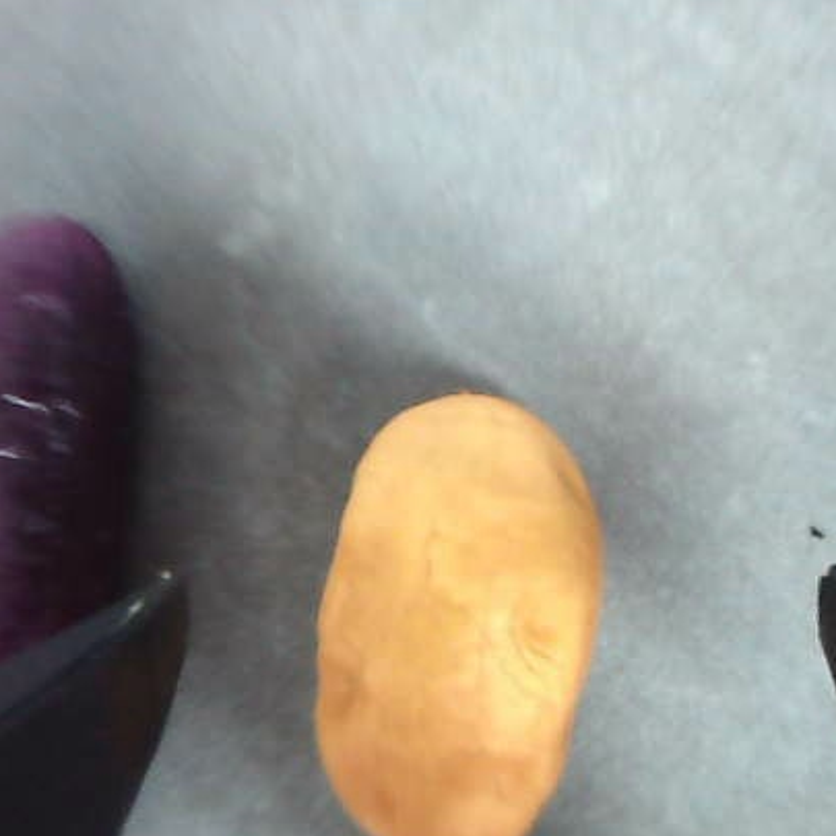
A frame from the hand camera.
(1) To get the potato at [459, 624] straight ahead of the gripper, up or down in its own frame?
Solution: Move the gripper down.
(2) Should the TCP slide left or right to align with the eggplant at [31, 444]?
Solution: Left, as far as I can tell.
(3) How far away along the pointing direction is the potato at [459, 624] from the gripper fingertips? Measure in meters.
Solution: About 0.040 m.
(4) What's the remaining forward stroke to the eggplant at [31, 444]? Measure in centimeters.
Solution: Approximately 9.0 cm.
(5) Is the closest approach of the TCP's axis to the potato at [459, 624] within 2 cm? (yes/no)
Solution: no
